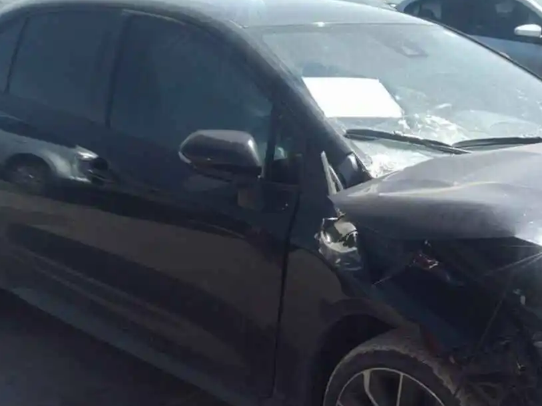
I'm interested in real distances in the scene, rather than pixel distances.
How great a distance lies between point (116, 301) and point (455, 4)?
27.6 feet

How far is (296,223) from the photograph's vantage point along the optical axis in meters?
3.47

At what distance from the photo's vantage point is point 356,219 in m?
3.03

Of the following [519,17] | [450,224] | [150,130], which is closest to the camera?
[450,224]

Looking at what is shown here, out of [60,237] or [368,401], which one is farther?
[60,237]

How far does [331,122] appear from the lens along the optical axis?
3.56 meters

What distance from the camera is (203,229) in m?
3.80

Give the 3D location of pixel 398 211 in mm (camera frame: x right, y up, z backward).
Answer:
(389, -26, -2957)

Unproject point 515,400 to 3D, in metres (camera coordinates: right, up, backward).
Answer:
(0.76, -0.62, -2.95)

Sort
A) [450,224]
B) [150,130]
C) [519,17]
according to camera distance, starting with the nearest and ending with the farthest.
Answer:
[450,224]
[150,130]
[519,17]

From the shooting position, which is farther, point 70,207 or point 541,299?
point 70,207

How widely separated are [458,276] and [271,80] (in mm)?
1122

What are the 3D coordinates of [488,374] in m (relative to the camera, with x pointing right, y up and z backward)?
(0.67, -0.53, -2.94)

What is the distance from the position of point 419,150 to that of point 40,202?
1.94 m

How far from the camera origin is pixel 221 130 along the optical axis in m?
3.65

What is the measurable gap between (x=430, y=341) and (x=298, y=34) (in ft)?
5.06

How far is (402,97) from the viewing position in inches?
153

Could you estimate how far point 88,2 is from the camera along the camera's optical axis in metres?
4.76

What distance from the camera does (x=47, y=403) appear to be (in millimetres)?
4505

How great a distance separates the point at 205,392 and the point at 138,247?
2.59ft

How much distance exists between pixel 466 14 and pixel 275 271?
28.6ft

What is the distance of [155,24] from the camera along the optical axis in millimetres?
4296

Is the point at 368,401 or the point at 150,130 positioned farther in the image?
the point at 150,130
